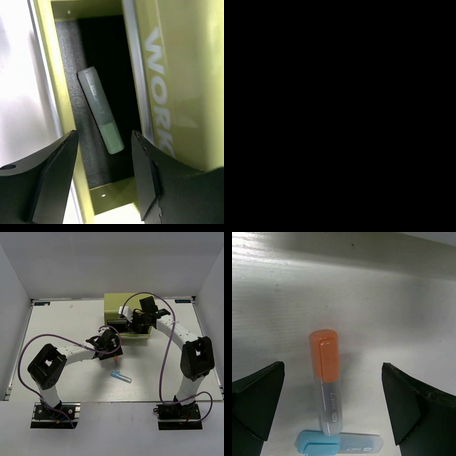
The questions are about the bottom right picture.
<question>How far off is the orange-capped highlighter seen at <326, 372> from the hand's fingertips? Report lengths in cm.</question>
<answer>1.5 centimetres</answer>
